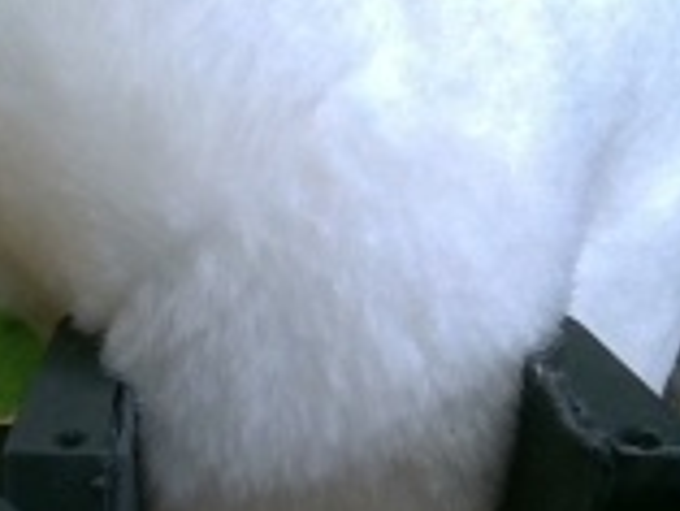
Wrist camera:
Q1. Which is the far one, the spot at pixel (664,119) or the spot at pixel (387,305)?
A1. The spot at pixel (664,119), it's more distant.

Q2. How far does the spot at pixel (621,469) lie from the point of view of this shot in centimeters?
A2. The spot at pixel (621,469) sits about 7.4 cm away.

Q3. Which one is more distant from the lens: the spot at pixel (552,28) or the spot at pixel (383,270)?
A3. The spot at pixel (552,28) is farther.

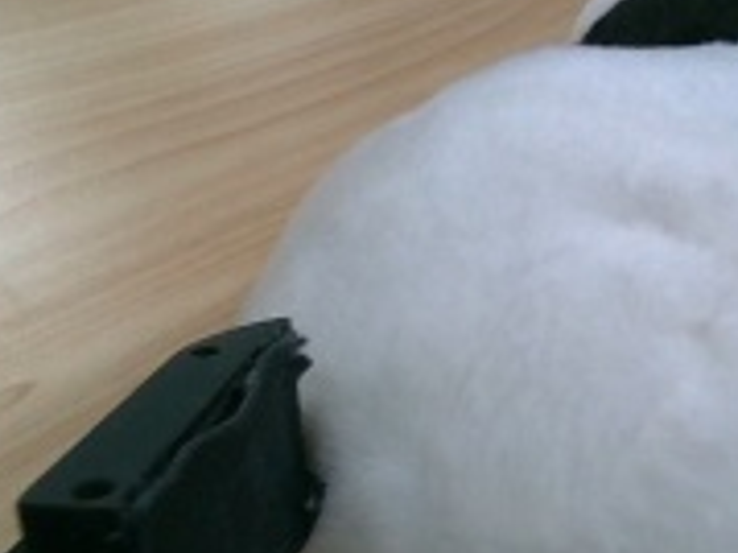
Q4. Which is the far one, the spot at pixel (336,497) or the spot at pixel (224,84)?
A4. The spot at pixel (224,84), it's more distant.

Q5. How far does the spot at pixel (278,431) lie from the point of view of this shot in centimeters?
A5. The spot at pixel (278,431) sits about 9.4 cm away.

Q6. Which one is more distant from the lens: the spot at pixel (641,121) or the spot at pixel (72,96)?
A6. The spot at pixel (72,96) is farther.

